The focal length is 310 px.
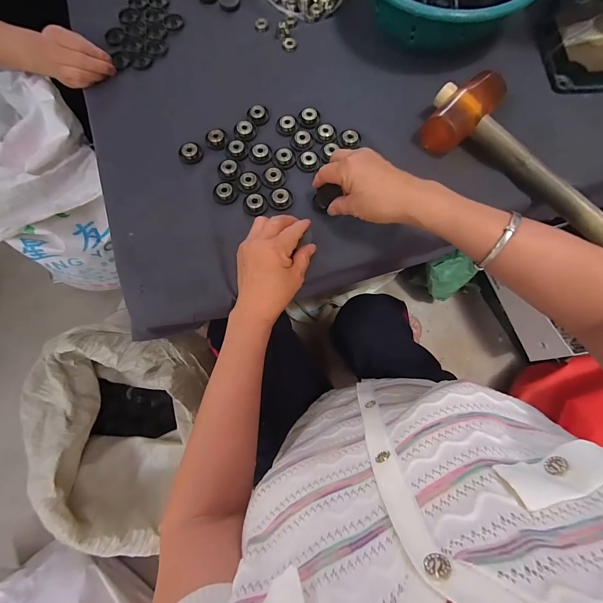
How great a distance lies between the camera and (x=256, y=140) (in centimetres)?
44.9

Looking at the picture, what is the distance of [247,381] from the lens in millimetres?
329

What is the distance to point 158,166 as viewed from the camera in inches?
17.34

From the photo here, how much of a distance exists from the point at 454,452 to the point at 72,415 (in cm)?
61.1

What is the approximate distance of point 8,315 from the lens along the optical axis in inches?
37.49

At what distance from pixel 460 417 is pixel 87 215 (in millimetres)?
724

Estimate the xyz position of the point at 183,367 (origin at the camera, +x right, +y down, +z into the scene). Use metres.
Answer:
(-0.224, 0.125, 0.592)

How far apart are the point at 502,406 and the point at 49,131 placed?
76.1 cm

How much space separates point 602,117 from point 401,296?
1.750ft

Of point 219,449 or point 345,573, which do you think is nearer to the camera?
point 345,573

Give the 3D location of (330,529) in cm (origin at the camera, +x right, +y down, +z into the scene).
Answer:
(1.9, 14.9, 20.4)

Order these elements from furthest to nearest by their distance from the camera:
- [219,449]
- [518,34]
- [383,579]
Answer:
[518,34] > [219,449] > [383,579]

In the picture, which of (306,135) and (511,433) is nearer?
(511,433)

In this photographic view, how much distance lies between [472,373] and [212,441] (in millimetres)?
782

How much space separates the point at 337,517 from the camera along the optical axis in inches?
8.28

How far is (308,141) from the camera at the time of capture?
0.440 meters

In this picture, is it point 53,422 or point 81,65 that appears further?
point 53,422

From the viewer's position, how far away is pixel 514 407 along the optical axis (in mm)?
262

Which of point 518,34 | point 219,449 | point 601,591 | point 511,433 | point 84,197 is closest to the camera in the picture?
point 601,591

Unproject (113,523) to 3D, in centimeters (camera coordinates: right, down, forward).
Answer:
(-31.0, 36.5, 51.4)

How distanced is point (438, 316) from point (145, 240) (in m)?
0.785

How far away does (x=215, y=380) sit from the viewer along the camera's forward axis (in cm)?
32.9

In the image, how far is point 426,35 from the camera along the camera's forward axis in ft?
1.480
